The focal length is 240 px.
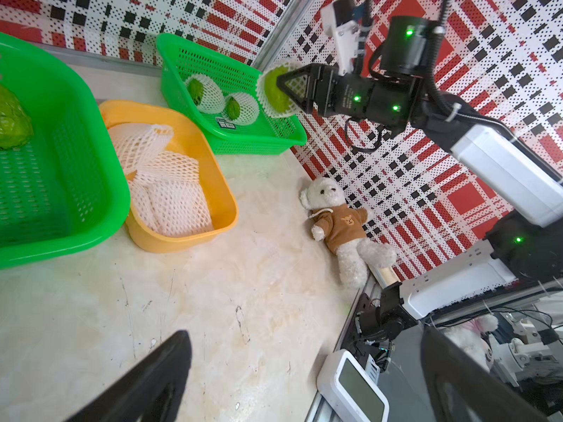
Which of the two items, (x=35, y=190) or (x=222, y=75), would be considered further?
(x=222, y=75)

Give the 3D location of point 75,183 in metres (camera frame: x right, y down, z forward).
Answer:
(-0.259, -0.033, 0.331)

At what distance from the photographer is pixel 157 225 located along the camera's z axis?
0.371 metres

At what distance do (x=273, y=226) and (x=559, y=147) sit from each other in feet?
2.351

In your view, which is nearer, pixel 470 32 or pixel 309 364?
pixel 309 364

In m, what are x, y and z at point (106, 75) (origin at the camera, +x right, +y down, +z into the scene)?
(-0.335, -0.246, 0.495)

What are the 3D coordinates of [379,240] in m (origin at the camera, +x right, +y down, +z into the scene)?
(0.349, 0.097, 0.807)

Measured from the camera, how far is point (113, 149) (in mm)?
313

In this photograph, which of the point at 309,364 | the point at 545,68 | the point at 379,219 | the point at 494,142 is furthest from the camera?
the point at 379,219

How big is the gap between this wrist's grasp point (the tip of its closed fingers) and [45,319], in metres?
0.322

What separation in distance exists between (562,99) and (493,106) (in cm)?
12.8

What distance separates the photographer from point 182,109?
493 mm

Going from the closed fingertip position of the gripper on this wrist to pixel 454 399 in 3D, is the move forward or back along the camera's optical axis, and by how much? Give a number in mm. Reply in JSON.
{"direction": "back", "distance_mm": 23}

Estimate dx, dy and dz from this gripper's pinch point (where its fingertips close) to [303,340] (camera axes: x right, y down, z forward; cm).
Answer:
(3.4, 18.5, 36.6)

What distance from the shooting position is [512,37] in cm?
49.3

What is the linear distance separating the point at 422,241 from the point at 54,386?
0.841 metres

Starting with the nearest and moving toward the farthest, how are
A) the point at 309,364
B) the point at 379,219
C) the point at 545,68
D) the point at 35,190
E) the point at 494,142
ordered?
the point at 494,142, the point at 35,190, the point at 309,364, the point at 545,68, the point at 379,219

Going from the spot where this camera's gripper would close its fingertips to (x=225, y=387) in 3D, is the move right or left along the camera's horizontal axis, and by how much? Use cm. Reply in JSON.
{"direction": "left", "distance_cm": 8.7}

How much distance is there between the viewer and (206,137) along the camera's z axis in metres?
0.489

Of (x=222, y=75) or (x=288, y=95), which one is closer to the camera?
(x=288, y=95)

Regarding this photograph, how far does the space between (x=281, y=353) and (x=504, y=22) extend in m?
0.828

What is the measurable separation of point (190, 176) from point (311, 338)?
0.381m

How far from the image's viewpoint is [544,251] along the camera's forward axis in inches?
11.85

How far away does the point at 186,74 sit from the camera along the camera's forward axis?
59.3cm

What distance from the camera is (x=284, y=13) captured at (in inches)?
28.49

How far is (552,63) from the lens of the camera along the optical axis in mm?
470

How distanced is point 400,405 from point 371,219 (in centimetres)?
48.3
